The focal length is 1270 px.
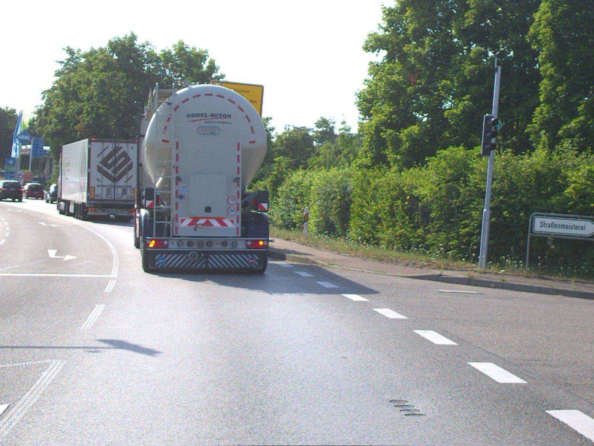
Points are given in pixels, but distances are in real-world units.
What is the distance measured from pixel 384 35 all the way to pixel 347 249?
10279mm

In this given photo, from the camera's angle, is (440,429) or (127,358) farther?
(127,358)

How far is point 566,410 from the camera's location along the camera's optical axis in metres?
9.54

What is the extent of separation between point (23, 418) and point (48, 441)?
0.89 metres

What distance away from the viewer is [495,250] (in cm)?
2742

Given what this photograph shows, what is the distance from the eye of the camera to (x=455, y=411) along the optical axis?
9470 mm

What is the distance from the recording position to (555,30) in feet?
104

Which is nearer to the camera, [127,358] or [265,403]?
[265,403]

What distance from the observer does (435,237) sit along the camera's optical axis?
3066 centimetres

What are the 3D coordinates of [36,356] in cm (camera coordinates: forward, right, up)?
(1219, -249, -127)

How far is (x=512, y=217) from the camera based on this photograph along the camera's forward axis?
2817 cm

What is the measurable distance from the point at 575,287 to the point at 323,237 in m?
14.3

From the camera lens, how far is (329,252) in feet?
105

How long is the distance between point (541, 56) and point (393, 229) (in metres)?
6.67

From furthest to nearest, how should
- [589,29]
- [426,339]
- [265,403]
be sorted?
[589,29] → [426,339] → [265,403]

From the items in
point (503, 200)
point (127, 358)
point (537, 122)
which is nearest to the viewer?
point (127, 358)

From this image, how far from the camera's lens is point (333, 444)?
808 cm

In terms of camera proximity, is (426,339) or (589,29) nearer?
(426,339)

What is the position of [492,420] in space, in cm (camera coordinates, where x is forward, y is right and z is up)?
(900, 139, -139)

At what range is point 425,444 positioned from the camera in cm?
808

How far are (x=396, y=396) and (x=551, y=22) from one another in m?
23.8

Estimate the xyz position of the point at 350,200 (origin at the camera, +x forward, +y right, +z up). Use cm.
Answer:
(3822, 161, 66)

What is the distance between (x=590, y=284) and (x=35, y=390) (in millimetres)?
16983
